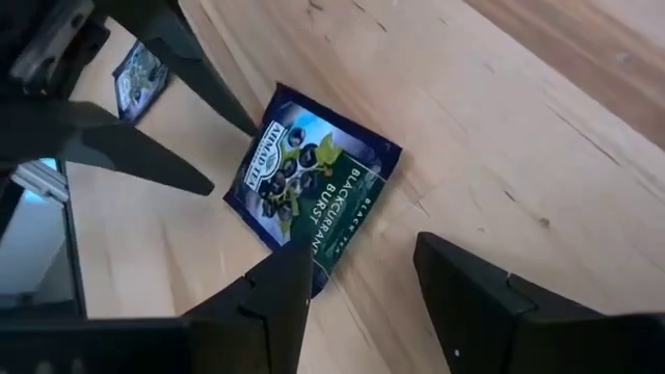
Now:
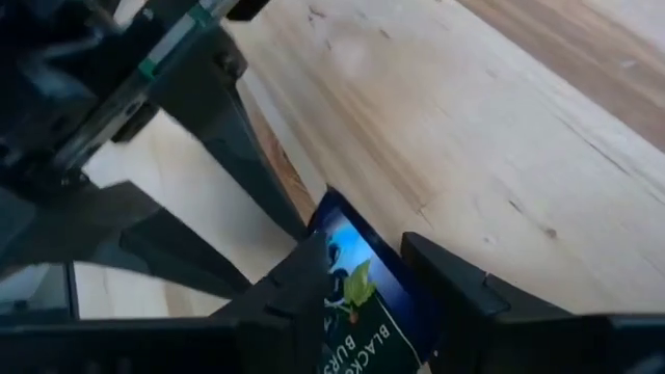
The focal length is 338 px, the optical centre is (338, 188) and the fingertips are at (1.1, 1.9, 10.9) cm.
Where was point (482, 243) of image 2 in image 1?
[477, 232]
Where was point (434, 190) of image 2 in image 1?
[432, 182]
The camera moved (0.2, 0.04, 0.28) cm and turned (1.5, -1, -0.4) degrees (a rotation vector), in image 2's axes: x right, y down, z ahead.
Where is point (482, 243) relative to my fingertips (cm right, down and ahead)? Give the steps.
Same point in image 1: (477, 232)
Lens distortion: small
Corrected for the turn = (477, 232) rotated by (-1.5, 1, 0.4) degrees = (484, 242)
Disparity in x = 484 - 482 = 2 px, too small to triangulate
Depth: about 9.5 cm
Right of the camera = (x - centre x) * depth / focal length = (482 - 338) * 9.5 / 338 = 4.0 cm
Down from the camera = (y - centre y) * depth / focal length = (243 - 188) * 9.5 / 338 = 1.5 cm
Offset = (right, down, depth) - fingertips = (4.0, 1.5, 9.5) - (1.1, 1.9, 10.9) = (2.9, -0.4, -1.4) cm
Is that point where the fingertips would close? maybe
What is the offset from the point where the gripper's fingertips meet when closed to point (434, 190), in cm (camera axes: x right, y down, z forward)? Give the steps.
Same point in image 1: (432, 182)
Lens distortion: small
Corrected for the turn = (432, 182) rotated by (-1.5, 1, 0.4) degrees = (438, 192)
Disparity in x = 438 - 434 = 4 px, too small to triangulate
Depth: about 10.5 cm
Right of the camera = (x - centre x) * depth / focal length = (434 - 338) * 10.5 / 338 = 3.0 cm
Down from the camera = (y - centre y) * depth / focal length = (190 - 188) * 10.5 / 338 = 0.1 cm
Offset = (right, down, depth) - fingertips = (3.0, 0.1, 10.5) - (1.1, 1.9, 10.9) = (1.9, -1.8, -0.4) cm
Is that point where the fingertips would close? no
